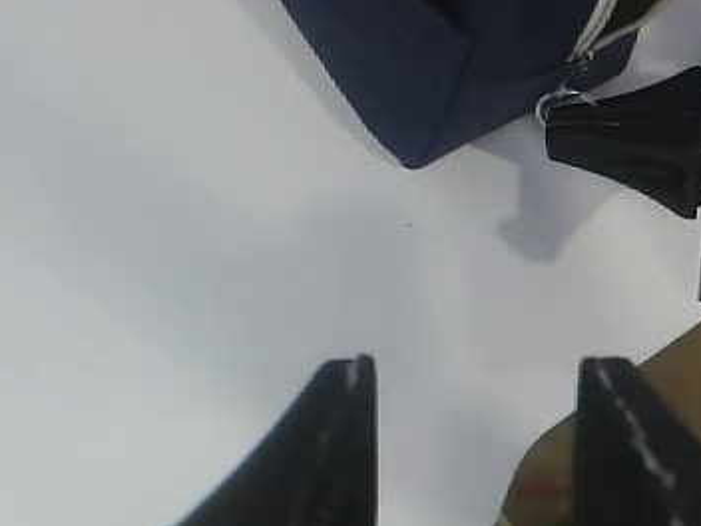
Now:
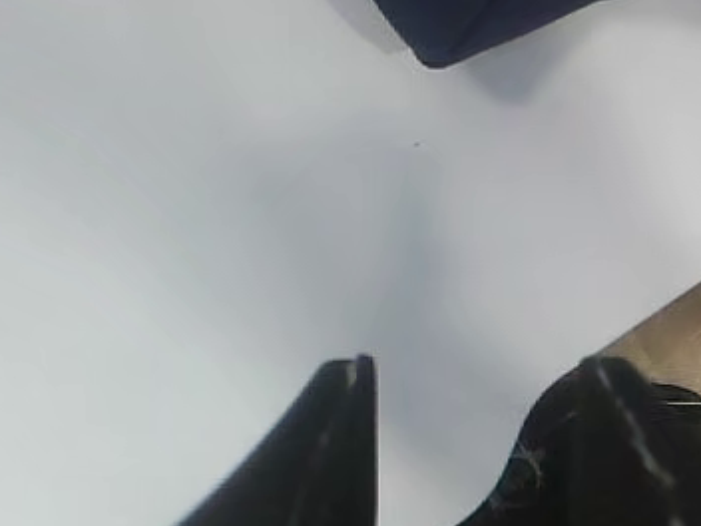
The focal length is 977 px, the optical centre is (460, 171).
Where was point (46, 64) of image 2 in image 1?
[82, 185]
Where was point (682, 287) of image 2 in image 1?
[653, 354]
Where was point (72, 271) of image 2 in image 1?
[103, 360]
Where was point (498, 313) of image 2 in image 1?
[484, 383]
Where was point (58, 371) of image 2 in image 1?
[90, 449]
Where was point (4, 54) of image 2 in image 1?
[48, 178]
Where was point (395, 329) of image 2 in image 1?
[390, 401]
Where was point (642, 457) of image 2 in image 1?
on the gripper
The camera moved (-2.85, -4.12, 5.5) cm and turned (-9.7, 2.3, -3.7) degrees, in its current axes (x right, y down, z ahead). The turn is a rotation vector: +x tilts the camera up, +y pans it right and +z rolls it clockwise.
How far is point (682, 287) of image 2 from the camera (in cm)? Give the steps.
In image 1: (653, 354)
Lens distortion: small
Without the rotation = (653, 354) rotated by (9.7, -2.3, 3.7) degrees = (603, 196)
Shift in y = 196 − 287 = -91 px
Pixels from centre = 196 − 171 = 25 px
Depth = (focal length × move down − pixels from centre × move ahead) ÷ shift = (977 × (-4.12) − 25 × 5.5) ÷ (-91) = (-4025.24 − 137.5) ÷ (-91) = -4162.74 ÷ (-91) = 45.7 cm
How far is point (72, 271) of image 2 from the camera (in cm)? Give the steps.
In image 1: (103, 360)
Lens distortion: small
Without the rotation = (103, 360) rotated by (9.7, -2.3, 3.7) degrees = (58, 169)
Shift in y = 169 − 271 = -102 px
Pixels from centre = 169 − 171 = -2 px
Depth = (focal length × move down − pixels from centre × move ahead) ÷ shift = (977 × (-4.12) − (-2) × 5.5) ÷ (-102) = (-4025.24 − (-11)) ÷ (-102) = -4014.24 ÷ (-102) = 39.4 cm
